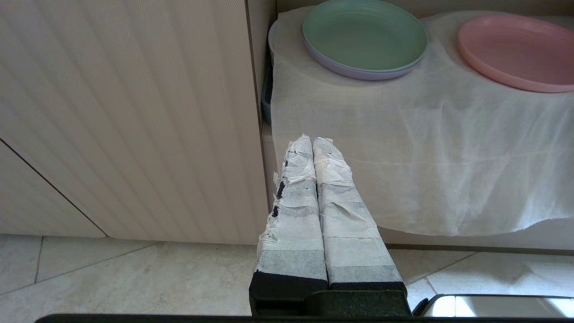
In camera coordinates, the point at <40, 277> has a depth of 69.1 cm.
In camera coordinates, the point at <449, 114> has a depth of 39.4 cm.
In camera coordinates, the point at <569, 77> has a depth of 40.5 cm.
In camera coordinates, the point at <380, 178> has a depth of 46.3 cm.
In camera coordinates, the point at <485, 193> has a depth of 46.4 cm.
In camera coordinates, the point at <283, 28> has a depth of 47.0 cm.
